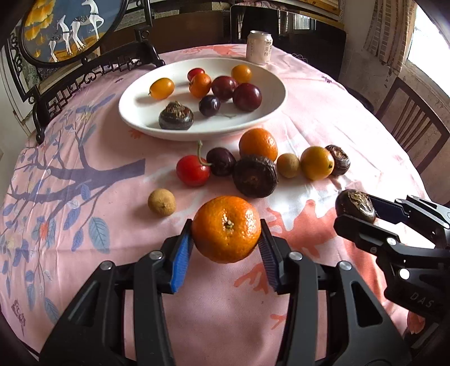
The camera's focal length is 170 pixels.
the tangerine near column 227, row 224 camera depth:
9.8 cm
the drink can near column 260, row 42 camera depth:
31.8 cm
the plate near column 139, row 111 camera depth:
22.6 cm
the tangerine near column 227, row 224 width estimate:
4.2 cm
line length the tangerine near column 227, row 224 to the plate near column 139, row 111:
22.4 cm
